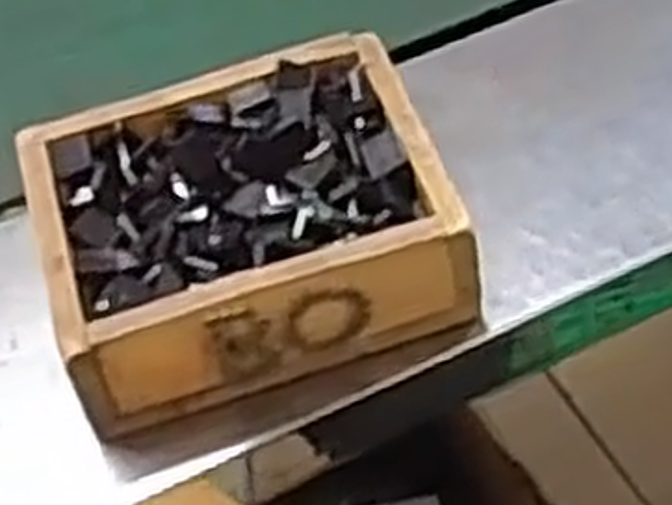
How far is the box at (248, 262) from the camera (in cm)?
66.1
